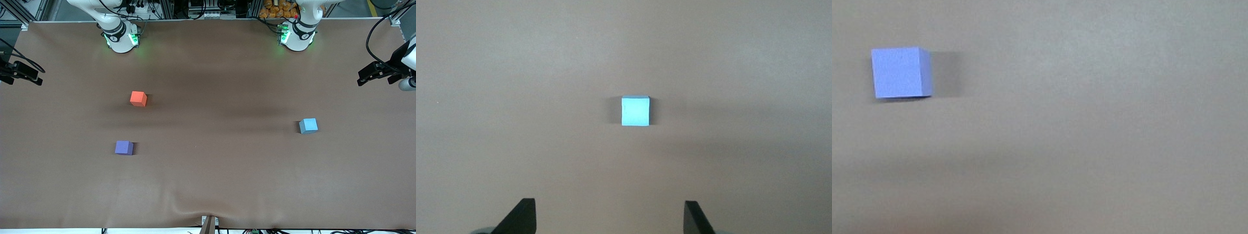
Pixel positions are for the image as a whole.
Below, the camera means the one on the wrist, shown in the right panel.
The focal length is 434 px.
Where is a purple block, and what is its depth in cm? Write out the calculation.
Position in the image: (901, 74)
Edges: (873, 74), (931, 71)
Apparent span = √((931 - 873)² + (74 - 71)²) = 58 px
True span ≈ 7.4 cm
Distance = focal length · true span / apparent span = 434 · 7.4 / 58 = 55.4 cm
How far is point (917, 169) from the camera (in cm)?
62.0
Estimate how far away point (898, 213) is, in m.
0.634
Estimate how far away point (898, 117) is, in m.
0.608
